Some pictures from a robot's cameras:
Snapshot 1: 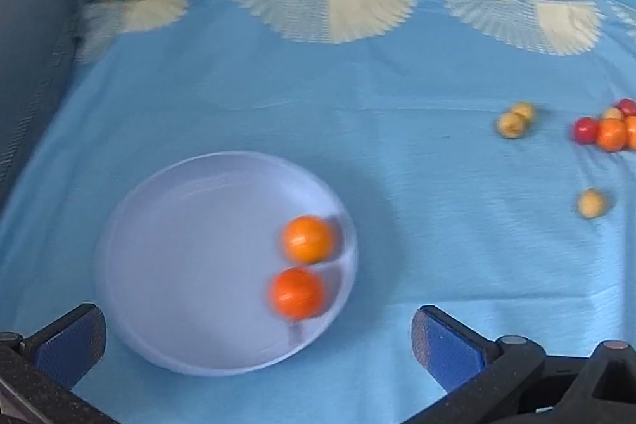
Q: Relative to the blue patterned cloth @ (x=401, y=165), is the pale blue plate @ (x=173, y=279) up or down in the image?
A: Down.
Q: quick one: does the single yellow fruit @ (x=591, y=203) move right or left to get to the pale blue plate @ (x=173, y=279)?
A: Left.
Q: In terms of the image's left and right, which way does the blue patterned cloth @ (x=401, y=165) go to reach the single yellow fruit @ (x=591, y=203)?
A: Right.
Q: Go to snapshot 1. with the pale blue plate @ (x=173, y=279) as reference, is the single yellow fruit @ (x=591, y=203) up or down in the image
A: Up.
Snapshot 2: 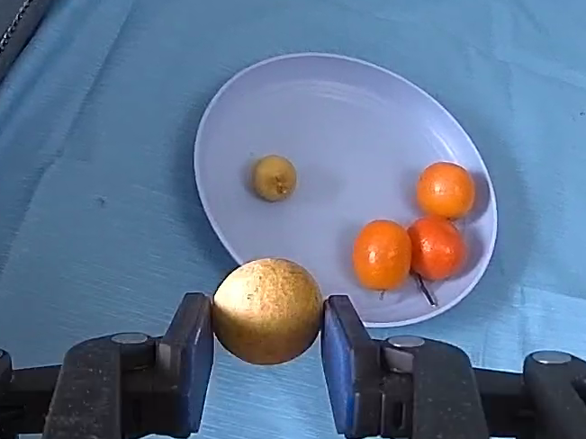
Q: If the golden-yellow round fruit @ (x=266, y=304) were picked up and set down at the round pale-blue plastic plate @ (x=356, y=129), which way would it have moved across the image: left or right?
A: Right.
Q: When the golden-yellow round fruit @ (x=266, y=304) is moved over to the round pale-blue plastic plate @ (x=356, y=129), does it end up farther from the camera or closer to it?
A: Farther.
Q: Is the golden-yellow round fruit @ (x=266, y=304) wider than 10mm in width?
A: Yes.
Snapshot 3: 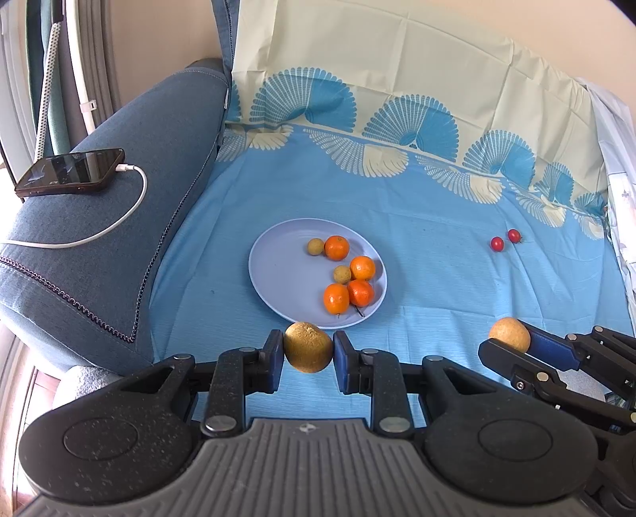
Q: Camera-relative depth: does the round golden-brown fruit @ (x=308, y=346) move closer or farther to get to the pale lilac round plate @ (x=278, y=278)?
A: Farther.
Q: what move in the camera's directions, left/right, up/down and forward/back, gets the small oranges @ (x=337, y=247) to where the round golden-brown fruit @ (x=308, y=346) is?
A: 40mm to the left, 63mm down and 298mm back.
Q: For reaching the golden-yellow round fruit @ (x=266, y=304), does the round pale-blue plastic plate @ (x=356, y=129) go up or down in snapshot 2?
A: Down.
